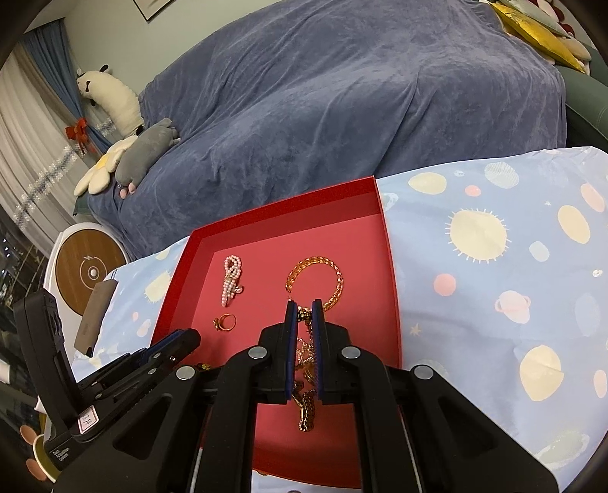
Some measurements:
Find the distance between pixel (347, 173) and the camera. Reply in plain English.
Pixel (347, 173) sits about 672 millimetres away.

Looking at this photo, what's the depth of pixel (202, 171)? Reply in plain English.
Depth: 751 millimetres.

How far does pixel (274, 257) lie from the point of view of this shot? Reply in plain English.
Its depth is about 269 millimetres.

